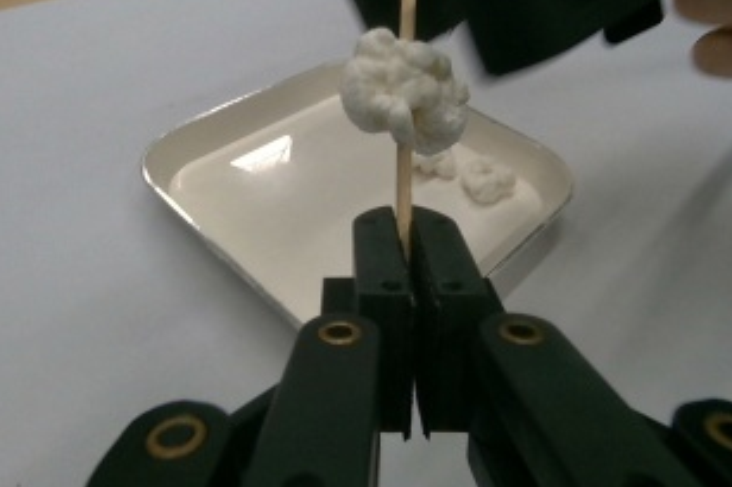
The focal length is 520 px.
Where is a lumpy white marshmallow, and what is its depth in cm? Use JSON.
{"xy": [405, 96], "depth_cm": 10.1}
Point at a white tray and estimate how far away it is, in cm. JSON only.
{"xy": [267, 169], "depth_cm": 24.2}
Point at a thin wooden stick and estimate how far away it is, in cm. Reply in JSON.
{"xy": [405, 207], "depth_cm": 10.7}
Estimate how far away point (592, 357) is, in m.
0.18
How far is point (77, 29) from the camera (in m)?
0.34
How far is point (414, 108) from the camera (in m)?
0.10
